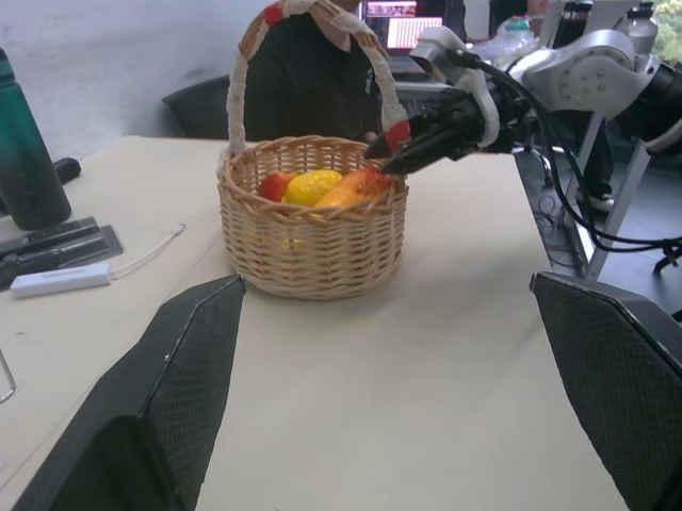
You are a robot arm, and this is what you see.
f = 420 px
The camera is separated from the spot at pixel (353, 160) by 19.8 inches.
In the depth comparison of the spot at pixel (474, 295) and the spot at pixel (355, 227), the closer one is the spot at pixel (355, 227).
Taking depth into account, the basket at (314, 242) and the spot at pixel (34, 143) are 16.5 inches apart.
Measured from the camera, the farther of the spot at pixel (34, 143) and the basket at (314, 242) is the spot at pixel (34, 143).
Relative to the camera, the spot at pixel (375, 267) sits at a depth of 15.8 inches.
